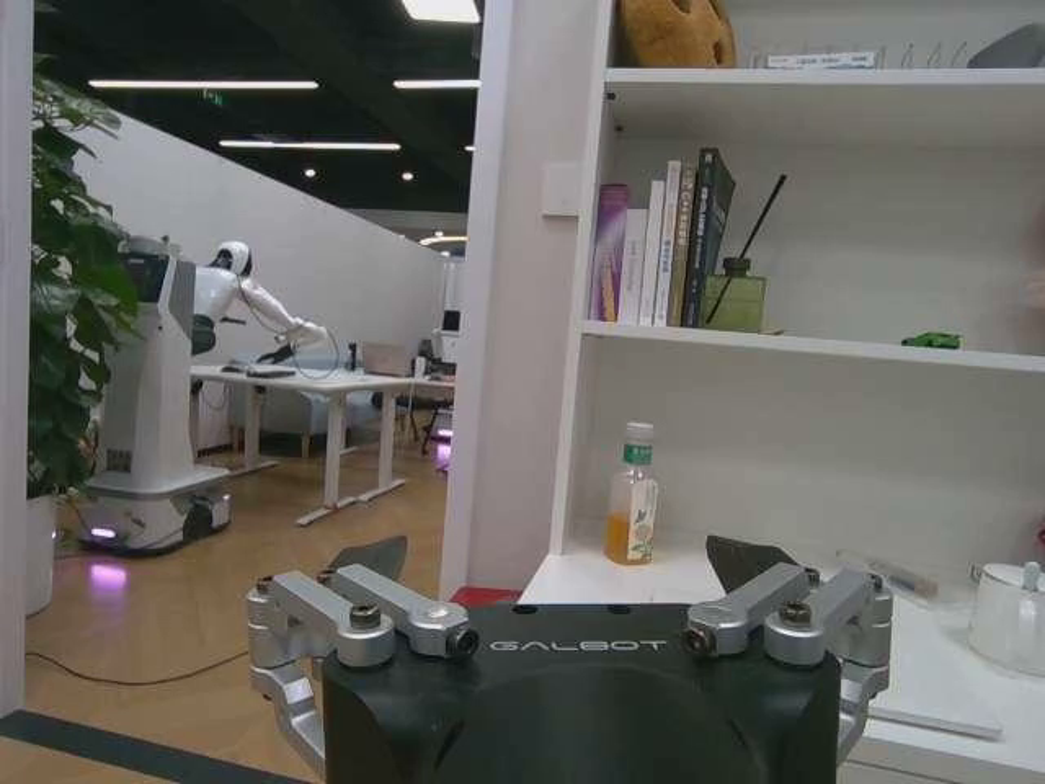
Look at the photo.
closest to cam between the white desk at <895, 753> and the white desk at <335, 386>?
The white desk at <895, 753>.

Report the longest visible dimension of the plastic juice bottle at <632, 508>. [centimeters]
19.7 centimetres.

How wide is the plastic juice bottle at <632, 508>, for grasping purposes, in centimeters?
6.2 centimetres.

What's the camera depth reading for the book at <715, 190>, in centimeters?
91.5 centimetres.

